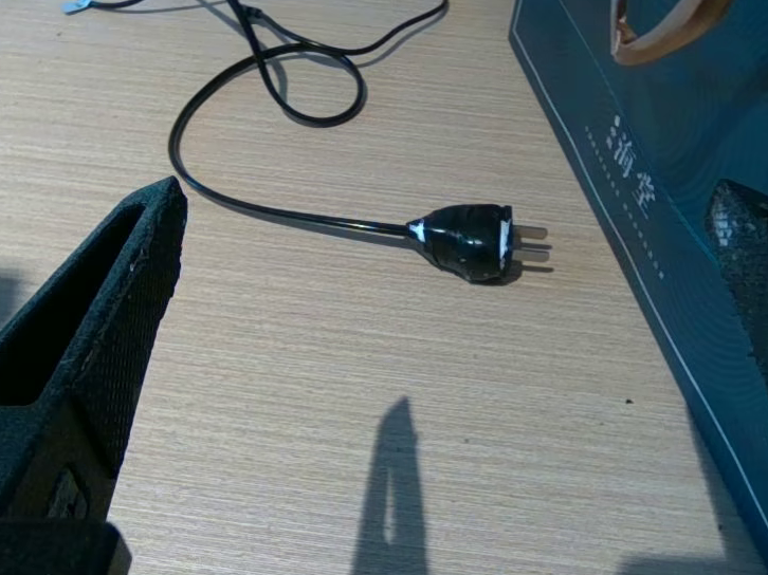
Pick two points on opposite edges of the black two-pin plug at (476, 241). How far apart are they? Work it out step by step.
Real size ~ 3.4 cm
Edges: (473, 204), (480, 282)
Size in the image = sqrt((480 - 473)**2 + (282 - 204)**2) = 78 px
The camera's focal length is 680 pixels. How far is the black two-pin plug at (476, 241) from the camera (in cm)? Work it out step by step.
Depth = focal length * real size / size in the image = 680 * 3.4 / 78 = 29.6 cm
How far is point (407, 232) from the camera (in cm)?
30.0
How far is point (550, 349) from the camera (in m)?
0.277
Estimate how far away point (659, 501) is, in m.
0.236
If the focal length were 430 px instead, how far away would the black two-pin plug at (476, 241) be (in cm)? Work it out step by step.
Depth = focal length * real size / size in the image = 430 * 3.4 / 78 = 18.7 cm
